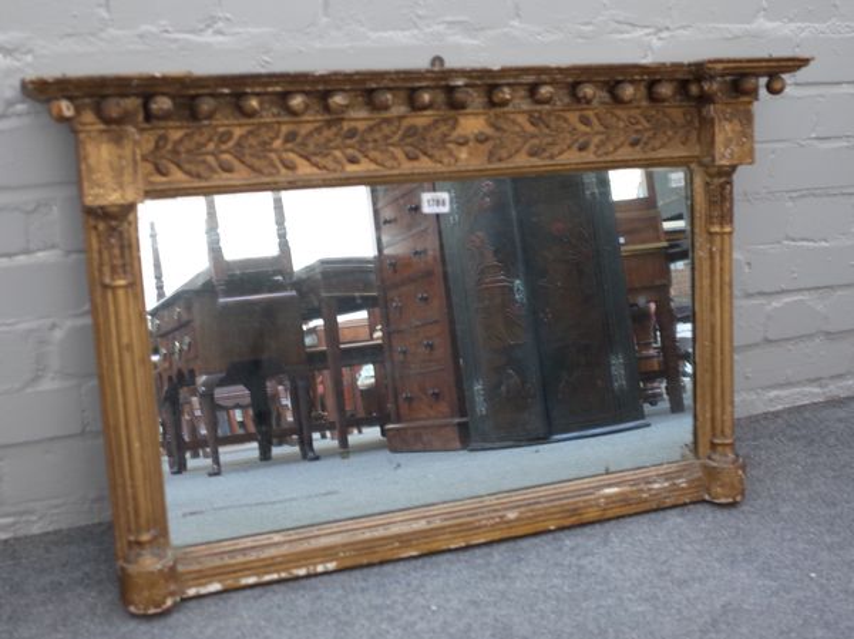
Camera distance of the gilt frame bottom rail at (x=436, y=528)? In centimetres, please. roughly 168.8 centimetres
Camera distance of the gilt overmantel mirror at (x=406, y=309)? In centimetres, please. roughly 170.3 centimetres
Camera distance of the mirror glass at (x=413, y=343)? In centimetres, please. roughly 170.8 centimetres
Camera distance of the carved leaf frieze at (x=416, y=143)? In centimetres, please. roughly 165.2 centimetres
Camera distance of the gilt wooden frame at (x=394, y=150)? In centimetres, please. roughly 164.6 centimetres
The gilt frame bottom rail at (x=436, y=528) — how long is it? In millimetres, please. roughly 649 millimetres
